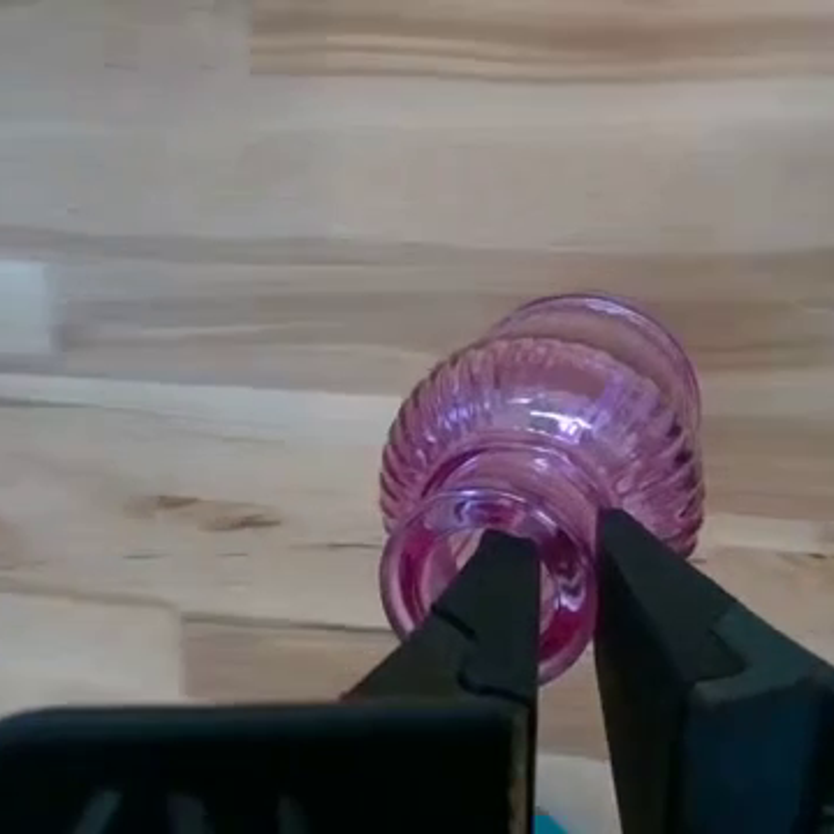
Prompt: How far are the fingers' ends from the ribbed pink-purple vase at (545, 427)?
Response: 1.8 centimetres

